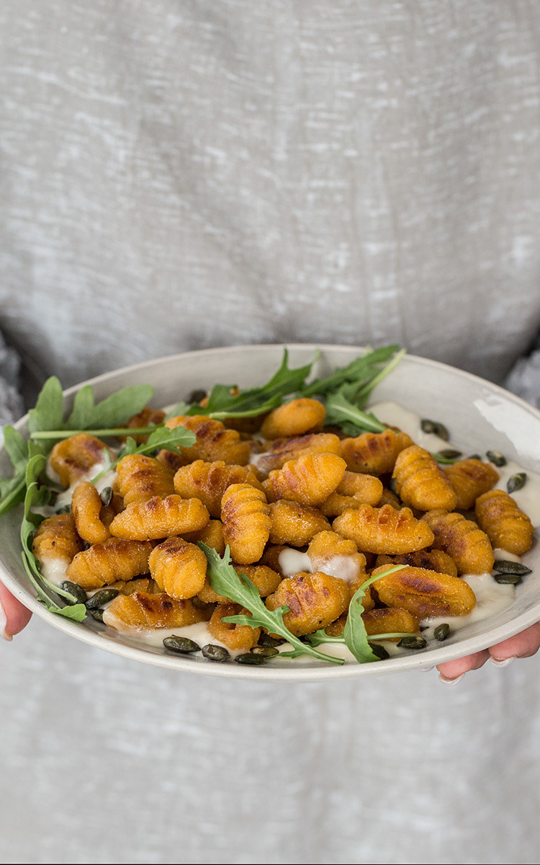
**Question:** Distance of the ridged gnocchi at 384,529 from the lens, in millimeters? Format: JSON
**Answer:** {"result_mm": 471}

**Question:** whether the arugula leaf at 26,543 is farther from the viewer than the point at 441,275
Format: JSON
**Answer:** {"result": false}

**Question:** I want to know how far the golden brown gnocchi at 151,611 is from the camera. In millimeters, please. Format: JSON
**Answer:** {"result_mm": 456}

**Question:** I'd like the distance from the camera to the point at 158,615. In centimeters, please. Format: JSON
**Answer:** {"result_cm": 45.7}

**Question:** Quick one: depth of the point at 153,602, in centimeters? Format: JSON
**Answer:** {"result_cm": 45.9}

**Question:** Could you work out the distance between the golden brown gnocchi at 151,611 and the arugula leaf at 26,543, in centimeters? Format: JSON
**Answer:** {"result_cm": 6.8}

